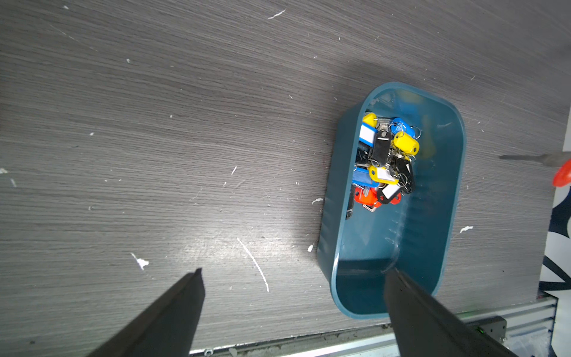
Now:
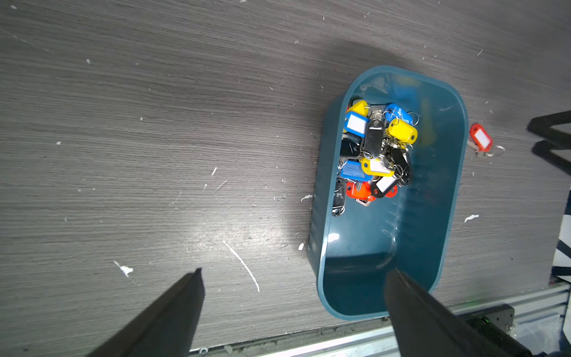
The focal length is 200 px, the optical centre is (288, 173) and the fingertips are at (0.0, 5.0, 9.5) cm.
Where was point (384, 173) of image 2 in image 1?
[390, 181]
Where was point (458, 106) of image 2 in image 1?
[457, 122]
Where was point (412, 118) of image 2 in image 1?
[414, 132]
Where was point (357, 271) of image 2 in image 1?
[364, 274]
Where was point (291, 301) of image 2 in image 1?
[298, 303]
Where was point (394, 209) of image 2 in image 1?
[397, 217]
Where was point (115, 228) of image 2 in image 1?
[136, 220]
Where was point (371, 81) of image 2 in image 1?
[381, 96]
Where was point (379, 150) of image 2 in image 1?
[386, 159]
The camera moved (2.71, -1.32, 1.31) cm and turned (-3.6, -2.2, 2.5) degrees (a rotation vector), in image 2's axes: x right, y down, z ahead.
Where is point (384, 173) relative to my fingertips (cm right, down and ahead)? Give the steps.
Match in image 1: (390, 181)
Lens distortion: small
Without the rotation = (390, 181) rotated by (3.6, 2.2, -2.5) degrees = (400, 164)
Parallax in x = 400 - 384 = 16 px
Pixels from centre = 400 - 288 = 112 px
Depth = (focal length * move right - pixels from centre * move ahead) / parallax = (200 * 2.71 - 112 * 1.31) / 16 = (542 - 146.72) / 16 = 395.28 / 16 = 24.7 cm
Right of the camera = (x - centre x) * depth / focal length = (384 - 288) * 24.7 / 200 = 11.9 cm
Down from the camera = (y - centre y) * depth / focal length = (173 - 173) * 24.7 / 200 = 0.0 cm
Offset = (right, down, depth) - fingertips = (11.9, 0.0, 24.7) - (0.0, 5.0, 9.5) = (11.9, -5.0, 15.2) cm
Between the fingers? no
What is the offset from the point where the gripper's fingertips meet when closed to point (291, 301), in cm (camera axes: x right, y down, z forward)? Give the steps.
Match in image 1: (298, 303)
Lens distortion: small
Without the rotation = (298, 303) rotated by (3.6, 2.2, -2.5) degrees = (310, 285)
Parallax in x = 310 - 291 = 19 px
Pixels from centre = 310 - 288 = 22 px
Depth = (focal length * move right - pixels from centre * move ahead) / parallax = (200 * 2.71 - 22 * 1.31) / 19 = (542 - 28.82) / 19 = 513.18 / 19 = 27.0 cm
Right of the camera: about 0.3 cm
Down from the camera: about 16.2 cm
Offset = (right, down, depth) - fingertips = (0.3, 16.2, 27.0) - (0.0, 5.0, 9.5) = (0.3, 11.2, 17.5) cm
Between the fingers? no
